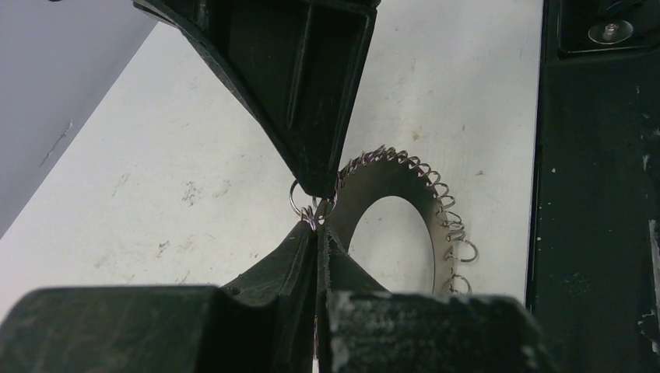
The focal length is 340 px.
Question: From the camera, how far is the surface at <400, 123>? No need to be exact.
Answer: 33 cm.

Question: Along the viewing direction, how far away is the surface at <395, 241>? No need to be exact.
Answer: About 28 cm.

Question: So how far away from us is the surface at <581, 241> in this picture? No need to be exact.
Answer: Its depth is about 22 cm.

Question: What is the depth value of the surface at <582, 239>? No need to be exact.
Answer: The camera is 22 cm from the surface at <582, 239>.

